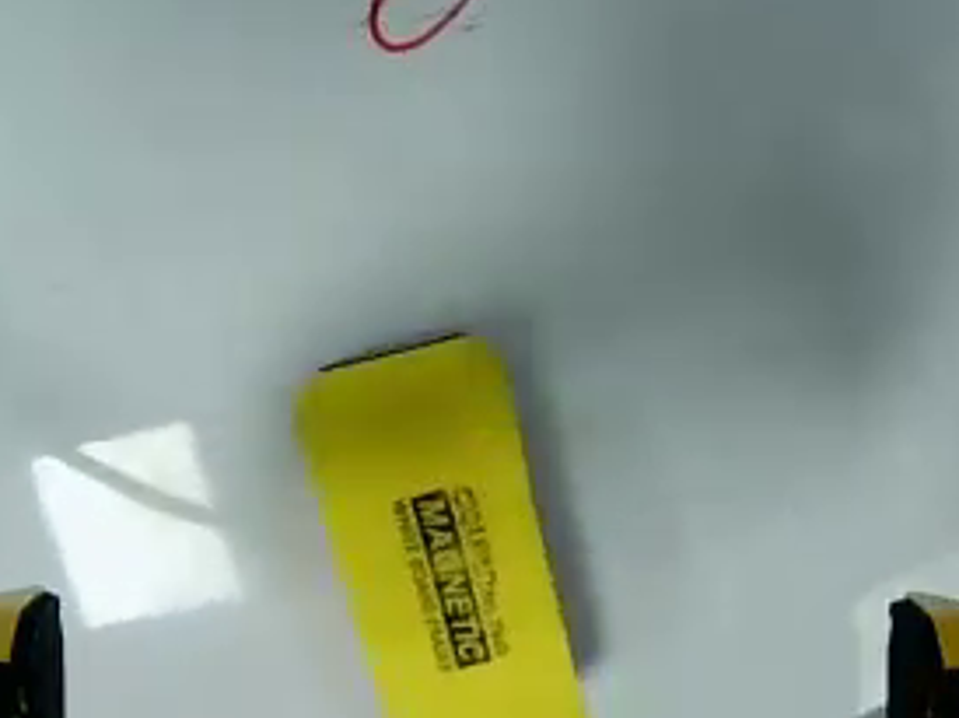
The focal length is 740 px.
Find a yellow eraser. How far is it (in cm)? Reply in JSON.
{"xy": [407, 432], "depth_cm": 16.3}
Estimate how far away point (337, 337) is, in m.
0.188
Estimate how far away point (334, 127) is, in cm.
19.0
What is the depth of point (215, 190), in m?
0.186
